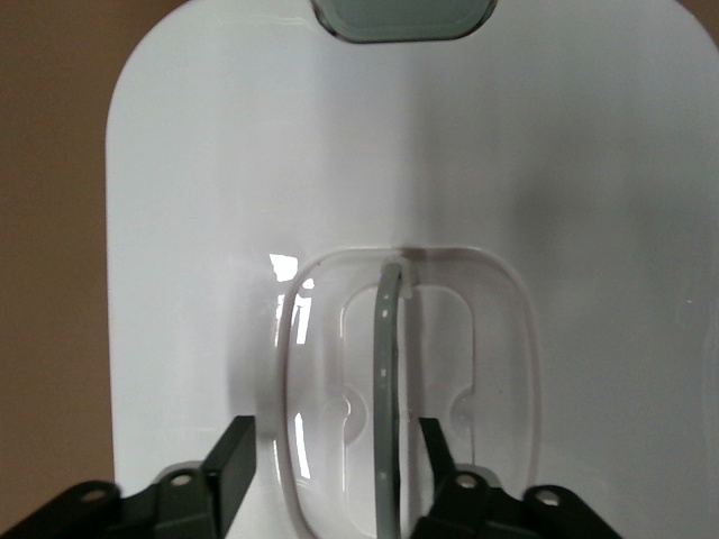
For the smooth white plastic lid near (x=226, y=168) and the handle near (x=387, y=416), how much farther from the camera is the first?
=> 0.9 inches
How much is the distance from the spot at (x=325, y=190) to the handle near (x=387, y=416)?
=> 3.2 inches
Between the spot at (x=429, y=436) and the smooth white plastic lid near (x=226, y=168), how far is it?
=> 4.7 inches
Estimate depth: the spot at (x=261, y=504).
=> 6.6 inches
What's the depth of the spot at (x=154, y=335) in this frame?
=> 6.6 inches
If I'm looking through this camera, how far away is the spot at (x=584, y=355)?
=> 6.2 inches
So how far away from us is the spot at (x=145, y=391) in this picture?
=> 6.6 inches
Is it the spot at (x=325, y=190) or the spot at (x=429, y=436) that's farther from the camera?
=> the spot at (x=325, y=190)
